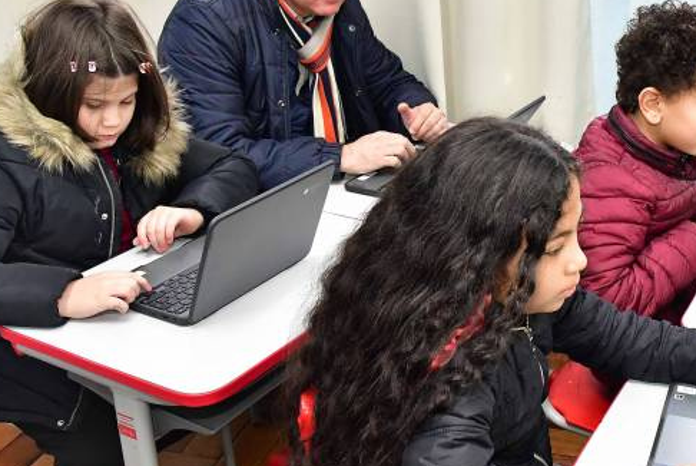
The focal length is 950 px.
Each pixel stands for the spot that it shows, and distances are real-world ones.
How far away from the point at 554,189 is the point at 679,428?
370mm

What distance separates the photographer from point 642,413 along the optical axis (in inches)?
48.3

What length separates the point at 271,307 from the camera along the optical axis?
1553 mm

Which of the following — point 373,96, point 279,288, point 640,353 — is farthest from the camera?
point 373,96

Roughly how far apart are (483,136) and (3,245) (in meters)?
0.91

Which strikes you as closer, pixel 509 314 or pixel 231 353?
pixel 509 314

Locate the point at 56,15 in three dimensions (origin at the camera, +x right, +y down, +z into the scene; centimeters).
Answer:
(-49, -37, 166)

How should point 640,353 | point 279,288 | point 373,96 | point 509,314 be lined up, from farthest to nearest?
point 373,96
point 279,288
point 640,353
point 509,314

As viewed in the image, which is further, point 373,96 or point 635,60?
point 373,96

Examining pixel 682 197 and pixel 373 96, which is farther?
pixel 373 96

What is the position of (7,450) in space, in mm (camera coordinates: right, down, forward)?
(-805, 518, 2358)

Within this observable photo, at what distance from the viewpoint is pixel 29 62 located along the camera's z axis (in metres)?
1.66

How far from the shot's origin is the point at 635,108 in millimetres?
1756

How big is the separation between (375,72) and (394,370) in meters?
1.50

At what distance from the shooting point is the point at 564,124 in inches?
96.4

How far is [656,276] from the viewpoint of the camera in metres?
1.56

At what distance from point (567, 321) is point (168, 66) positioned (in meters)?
1.24

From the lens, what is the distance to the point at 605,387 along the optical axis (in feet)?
5.07

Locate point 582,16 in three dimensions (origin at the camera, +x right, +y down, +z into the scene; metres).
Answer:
(0.58, -0.54, 2.34)

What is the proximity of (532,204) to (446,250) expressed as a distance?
108 millimetres

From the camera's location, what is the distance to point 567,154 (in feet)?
3.66

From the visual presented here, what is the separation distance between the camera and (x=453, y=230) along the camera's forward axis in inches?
40.2

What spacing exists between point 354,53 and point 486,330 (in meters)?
1.43
